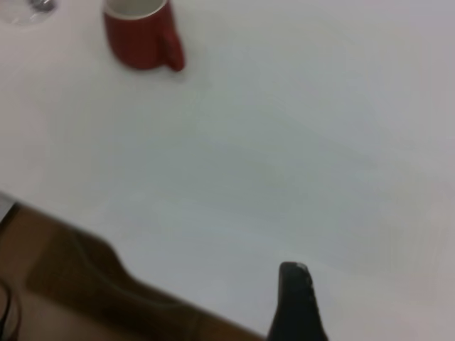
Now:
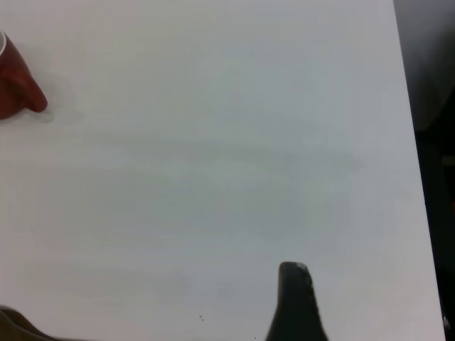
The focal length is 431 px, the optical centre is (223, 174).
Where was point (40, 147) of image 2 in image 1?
[169, 103]
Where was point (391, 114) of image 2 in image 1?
out of view
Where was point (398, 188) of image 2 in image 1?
out of view
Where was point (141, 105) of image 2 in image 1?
[268, 86]
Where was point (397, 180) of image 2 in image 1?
out of view
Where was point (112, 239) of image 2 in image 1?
[212, 204]
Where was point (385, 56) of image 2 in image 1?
out of view
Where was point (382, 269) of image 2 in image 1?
out of view
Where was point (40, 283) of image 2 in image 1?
[141, 225]
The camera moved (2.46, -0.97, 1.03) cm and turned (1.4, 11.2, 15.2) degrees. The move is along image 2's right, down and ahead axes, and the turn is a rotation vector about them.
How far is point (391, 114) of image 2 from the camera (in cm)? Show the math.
Match in image 1: out of view, so can't triangulate
Depth ≈ 58.4 cm
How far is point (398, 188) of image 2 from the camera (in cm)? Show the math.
Match in image 1: out of view, so can't triangulate
Depth ≈ 53.0 cm
